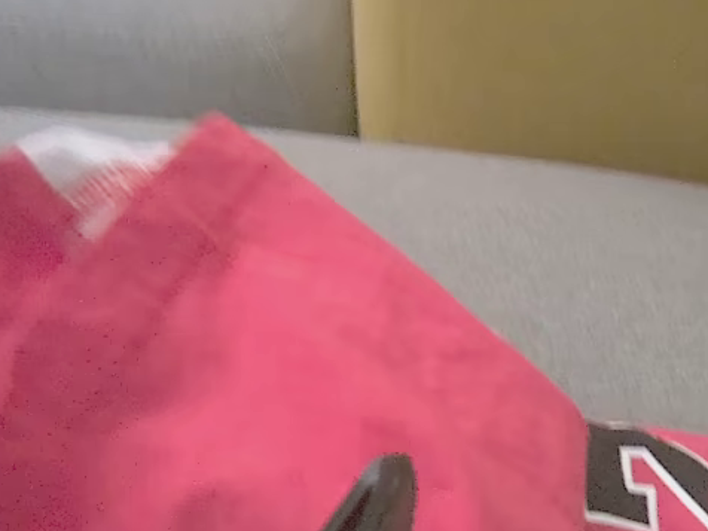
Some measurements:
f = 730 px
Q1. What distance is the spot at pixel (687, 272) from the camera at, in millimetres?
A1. 336mm.

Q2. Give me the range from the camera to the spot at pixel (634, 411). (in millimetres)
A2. 258mm.

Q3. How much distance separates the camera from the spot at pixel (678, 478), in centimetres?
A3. 20.2cm.

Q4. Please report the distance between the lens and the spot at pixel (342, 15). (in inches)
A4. 24.8in.

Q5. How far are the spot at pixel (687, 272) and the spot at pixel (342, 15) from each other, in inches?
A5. 15.1in.

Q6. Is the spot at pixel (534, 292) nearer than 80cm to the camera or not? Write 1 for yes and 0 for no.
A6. 1

